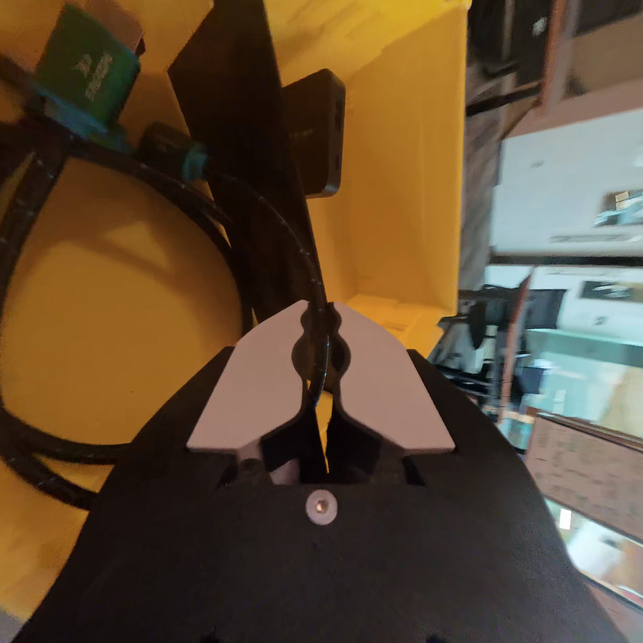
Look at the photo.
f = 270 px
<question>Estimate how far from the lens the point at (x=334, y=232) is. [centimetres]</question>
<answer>The camera sees the point at (x=334, y=232) at a depth of 25.3 cm.</answer>
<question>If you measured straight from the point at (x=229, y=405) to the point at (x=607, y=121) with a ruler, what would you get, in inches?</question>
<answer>Going straight from the point at (x=229, y=405) to the point at (x=607, y=121) covers 190.4 in.</answer>
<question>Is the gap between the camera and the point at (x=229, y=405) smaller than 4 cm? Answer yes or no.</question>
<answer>No</answer>
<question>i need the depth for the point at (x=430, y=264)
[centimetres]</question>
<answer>From where the picture was taken, the point at (x=430, y=264) is about 24.7 cm away.</answer>
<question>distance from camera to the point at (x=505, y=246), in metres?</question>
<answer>From the lens, the point at (x=505, y=246) is about 4.288 m away.</answer>
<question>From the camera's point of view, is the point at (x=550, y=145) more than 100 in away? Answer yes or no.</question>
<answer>Yes</answer>
